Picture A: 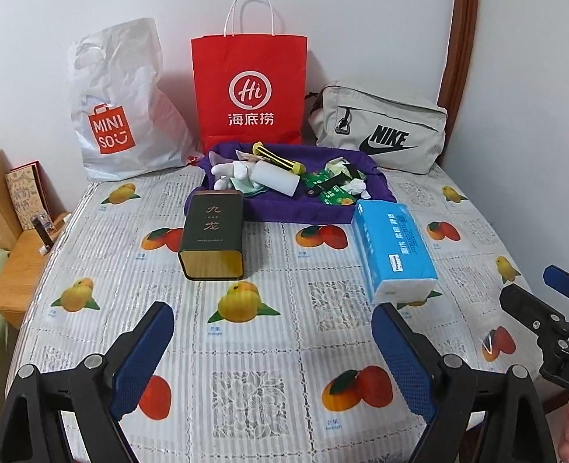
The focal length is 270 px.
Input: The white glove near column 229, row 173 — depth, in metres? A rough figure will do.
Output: 0.46 m.
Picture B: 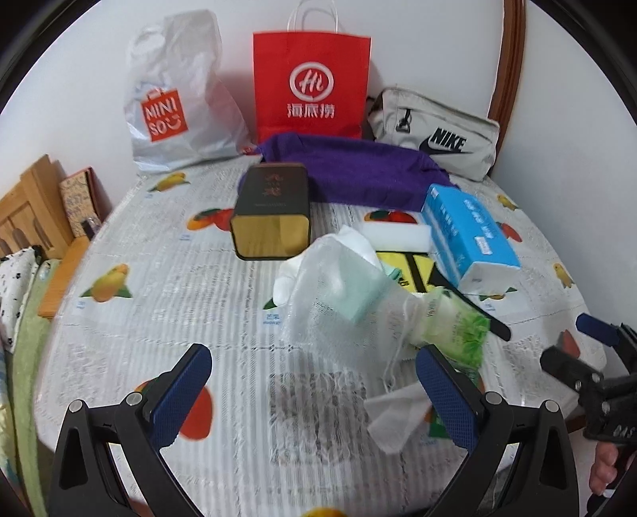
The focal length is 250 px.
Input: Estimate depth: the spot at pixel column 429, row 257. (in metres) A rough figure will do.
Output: 0.29 m.
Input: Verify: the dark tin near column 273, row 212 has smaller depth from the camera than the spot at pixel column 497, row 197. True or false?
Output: True.
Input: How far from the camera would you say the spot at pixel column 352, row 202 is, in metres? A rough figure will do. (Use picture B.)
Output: 0.34 m.
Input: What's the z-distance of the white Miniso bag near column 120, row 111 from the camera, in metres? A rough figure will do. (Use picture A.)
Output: 0.38 m.
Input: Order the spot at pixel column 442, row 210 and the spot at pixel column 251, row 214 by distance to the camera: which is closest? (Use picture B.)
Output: The spot at pixel column 251, row 214.
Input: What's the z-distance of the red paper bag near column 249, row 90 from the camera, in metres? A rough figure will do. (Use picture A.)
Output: 0.48 m.
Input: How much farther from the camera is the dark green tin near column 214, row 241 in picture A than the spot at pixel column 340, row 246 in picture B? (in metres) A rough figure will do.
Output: 0.13 m.
